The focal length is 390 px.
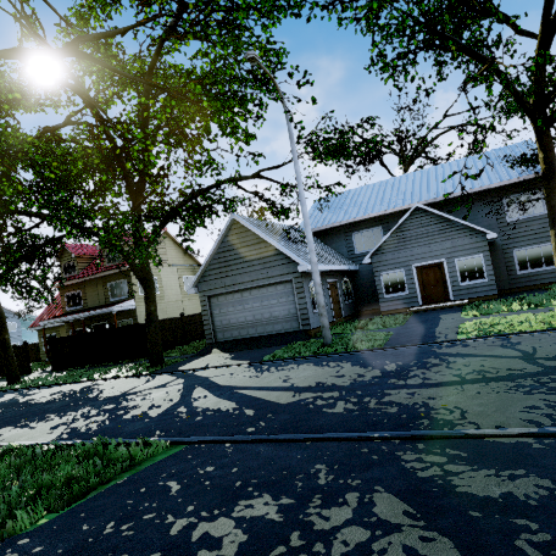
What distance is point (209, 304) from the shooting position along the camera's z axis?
20.8 meters

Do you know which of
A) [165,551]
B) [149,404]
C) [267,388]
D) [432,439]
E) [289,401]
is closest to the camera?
[165,551]

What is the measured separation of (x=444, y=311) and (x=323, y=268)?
6105 mm

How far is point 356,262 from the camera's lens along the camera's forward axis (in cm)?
2508

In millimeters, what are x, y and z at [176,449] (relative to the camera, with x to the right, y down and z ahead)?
(-1592, 2732, 6408)

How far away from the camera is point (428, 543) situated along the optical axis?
2759 millimetres

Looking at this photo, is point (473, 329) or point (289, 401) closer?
point (289, 401)

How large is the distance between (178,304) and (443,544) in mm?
32749

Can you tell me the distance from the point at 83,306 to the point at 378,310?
76.6ft

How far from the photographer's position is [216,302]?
2064 cm

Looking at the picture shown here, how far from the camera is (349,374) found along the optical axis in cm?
922

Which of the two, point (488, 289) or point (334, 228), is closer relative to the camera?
point (488, 289)

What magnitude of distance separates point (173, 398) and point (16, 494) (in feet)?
17.8

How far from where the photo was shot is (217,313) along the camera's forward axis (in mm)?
20619

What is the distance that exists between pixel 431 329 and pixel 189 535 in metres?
11.7

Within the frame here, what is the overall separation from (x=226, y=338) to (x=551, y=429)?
1722 cm

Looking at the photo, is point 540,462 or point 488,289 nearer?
point 540,462

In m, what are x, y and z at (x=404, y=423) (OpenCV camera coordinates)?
(1.83, 2.10, 5.48)

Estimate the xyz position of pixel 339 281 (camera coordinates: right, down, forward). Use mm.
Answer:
(3716, 173, 22804)

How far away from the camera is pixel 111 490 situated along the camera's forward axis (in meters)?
5.03

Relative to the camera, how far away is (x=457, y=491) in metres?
3.35

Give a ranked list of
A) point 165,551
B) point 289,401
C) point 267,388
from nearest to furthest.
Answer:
point 165,551, point 289,401, point 267,388

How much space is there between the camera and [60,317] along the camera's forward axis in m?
30.8
